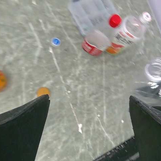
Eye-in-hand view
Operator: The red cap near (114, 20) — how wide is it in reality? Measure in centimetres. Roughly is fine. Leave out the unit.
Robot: 3
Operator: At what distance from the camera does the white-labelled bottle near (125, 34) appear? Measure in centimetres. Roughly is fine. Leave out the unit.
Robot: 47
